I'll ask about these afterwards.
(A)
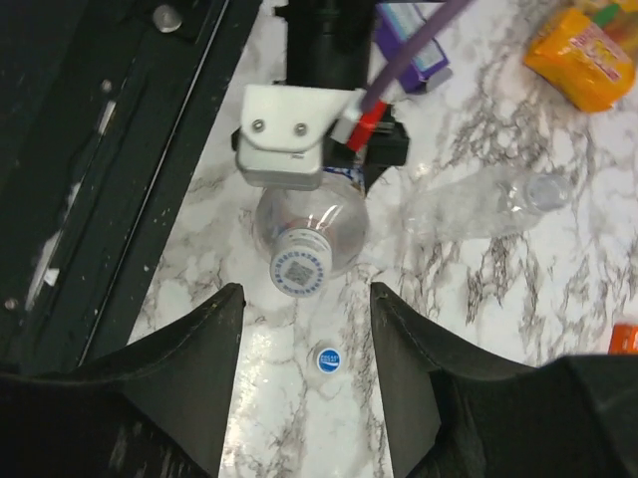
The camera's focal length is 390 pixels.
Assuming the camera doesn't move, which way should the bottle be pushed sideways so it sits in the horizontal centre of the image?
left
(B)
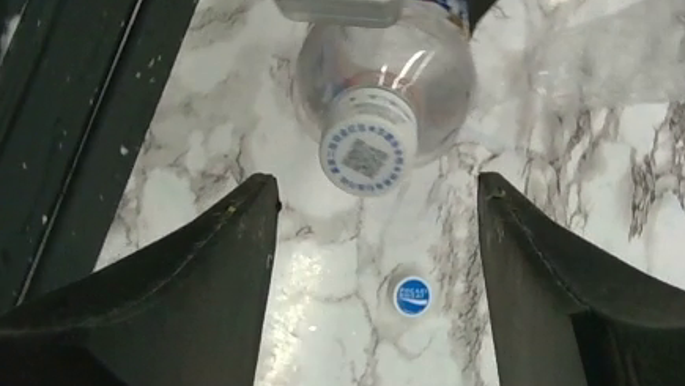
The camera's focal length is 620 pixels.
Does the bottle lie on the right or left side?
right
